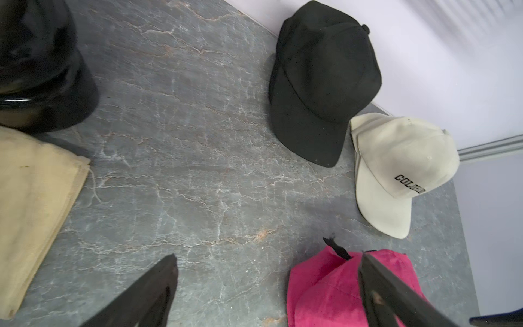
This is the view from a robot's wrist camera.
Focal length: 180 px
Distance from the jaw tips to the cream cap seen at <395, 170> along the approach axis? about 247 millimetres
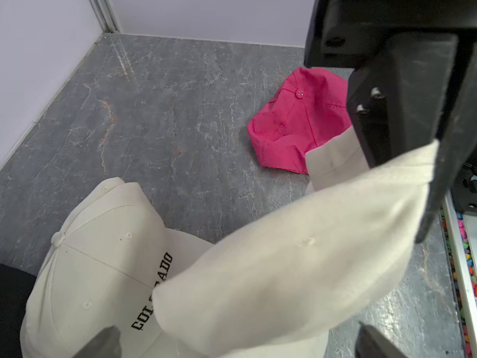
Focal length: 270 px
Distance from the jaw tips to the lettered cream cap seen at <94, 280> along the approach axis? about 128 millimetres
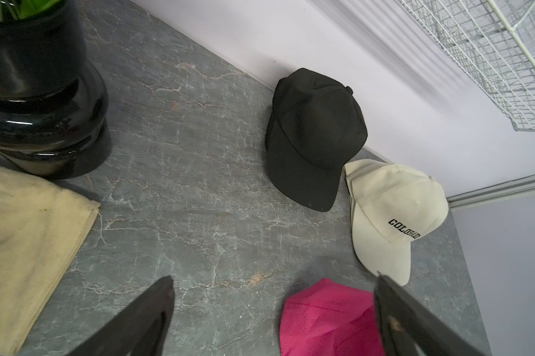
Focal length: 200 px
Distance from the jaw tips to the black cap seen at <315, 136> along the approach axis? about 268 millimetres
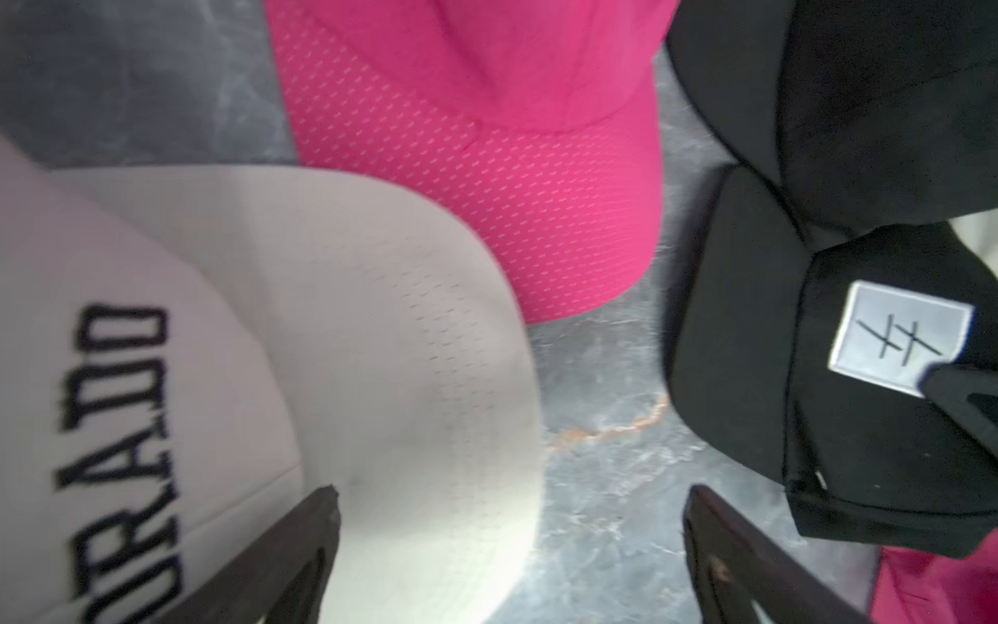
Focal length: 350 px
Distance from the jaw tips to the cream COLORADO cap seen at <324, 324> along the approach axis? about 32 millimetres
